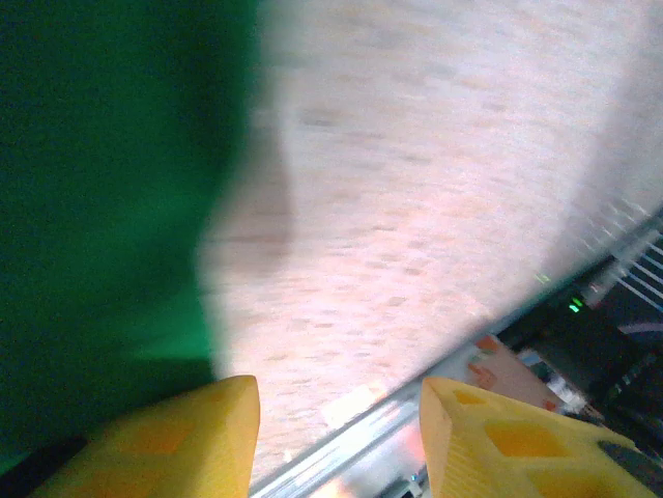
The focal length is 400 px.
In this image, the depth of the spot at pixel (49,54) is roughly 1.7 inches.
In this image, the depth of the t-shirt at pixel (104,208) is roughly 2.2 inches.
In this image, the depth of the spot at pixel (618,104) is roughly 6.0 inches.
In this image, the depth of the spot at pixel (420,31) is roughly 2.8 inches.
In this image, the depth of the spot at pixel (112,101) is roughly 1.9 inches.
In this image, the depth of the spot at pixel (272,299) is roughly 3.8 inches.
